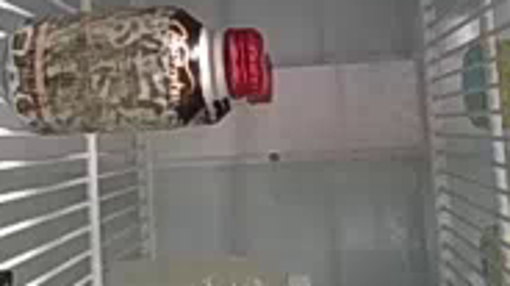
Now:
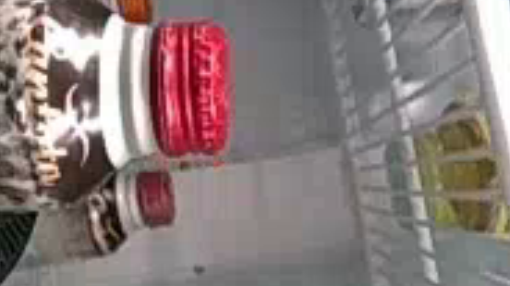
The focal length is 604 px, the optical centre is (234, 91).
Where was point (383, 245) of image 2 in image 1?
[448, 147]
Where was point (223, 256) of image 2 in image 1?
[299, 147]
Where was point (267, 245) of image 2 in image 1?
[340, 140]
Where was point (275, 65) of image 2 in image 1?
out of view
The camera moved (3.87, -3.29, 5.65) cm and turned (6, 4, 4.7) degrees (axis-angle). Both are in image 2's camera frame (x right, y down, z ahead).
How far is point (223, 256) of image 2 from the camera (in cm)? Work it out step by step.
Match in image 1: (299, 147)
Lens distortion: small
With the camera's turn undone = (299, 147) rotated by (-6, -4, -4.7) degrees = (264, 207)
Shift in y = 207 − 256 = -49 px
Pixels from centre = 207 − 91 = 116 px
Depth = (focal length × move down − pixels from centre × move ahead) / shift = (604 × (-3.29) − 116 × 5.65) / (-49) = (-1987.16 − 655.4) / (-49) = -2642.56 / (-49) = 53.9 cm
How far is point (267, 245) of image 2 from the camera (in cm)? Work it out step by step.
Match in image 1: (340, 140)
Lens distortion: small
With the camera's turn undone = (340, 140) rotated by (-6, -4, -4.7) degrees = (304, 196)
Shift in y = 196 − 245 = -49 px
Pixels from centre = 196 − 91 = 105 px
Depth = (focal length × move down − pixels from centre × move ahead) / shift = (604 × (-3.29) − 105 × 5.65) / (-49) = (-1987.16 − 593.25) / (-49) = -2580.41 / (-49) = 52.7 cm
